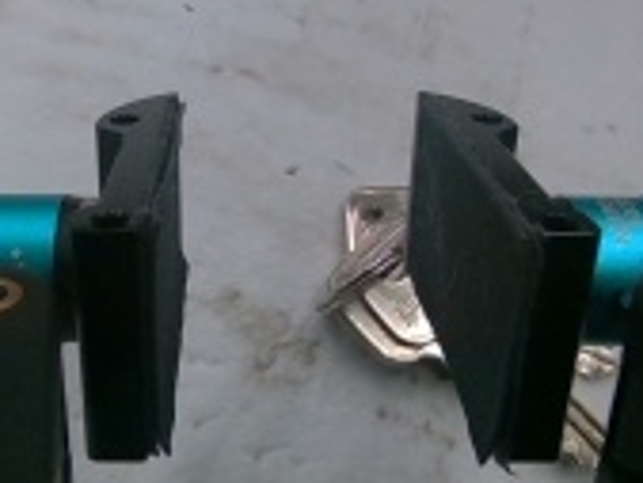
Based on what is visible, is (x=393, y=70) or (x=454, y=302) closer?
(x=454, y=302)

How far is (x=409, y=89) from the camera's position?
18.6cm

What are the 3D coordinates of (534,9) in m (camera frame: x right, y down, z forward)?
(0.051, -0.057, 0.204)

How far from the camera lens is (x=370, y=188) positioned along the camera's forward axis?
17.1cm

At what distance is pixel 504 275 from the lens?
87mm

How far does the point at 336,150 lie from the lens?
0.574 feet

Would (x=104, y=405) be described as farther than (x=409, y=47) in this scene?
No

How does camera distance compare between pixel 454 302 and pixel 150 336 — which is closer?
pixel 150 336

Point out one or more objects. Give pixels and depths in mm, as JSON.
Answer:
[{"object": "keys", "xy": [370, 271], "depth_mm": 161}]

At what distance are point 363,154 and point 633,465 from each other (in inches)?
4.04

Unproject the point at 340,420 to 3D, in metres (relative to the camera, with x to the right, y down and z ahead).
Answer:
(0.003, 0.030, 0.146)

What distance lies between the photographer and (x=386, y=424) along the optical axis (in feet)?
0.482

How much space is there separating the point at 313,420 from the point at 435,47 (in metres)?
0.094

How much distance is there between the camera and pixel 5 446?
56 millimetres

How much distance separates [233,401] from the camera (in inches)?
5.70

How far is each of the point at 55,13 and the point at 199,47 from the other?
36 mm

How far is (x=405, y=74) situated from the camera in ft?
0.617
